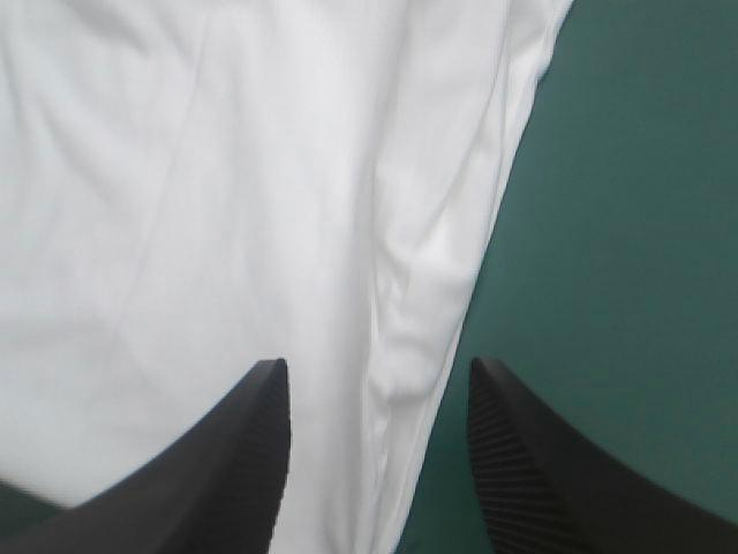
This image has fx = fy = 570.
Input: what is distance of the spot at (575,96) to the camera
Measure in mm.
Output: 268 millimeters, roughly.
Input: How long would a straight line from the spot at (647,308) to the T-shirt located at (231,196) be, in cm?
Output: 20.0 centimeters or so.
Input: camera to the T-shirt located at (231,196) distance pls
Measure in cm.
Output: Roughly 28.9 centimeters from the viewpoint.
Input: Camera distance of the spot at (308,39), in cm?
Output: I'd say 30.0 centimeters.
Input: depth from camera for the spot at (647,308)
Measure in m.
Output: 0.244 meters from the camera.
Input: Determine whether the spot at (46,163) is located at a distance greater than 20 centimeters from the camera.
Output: Yep
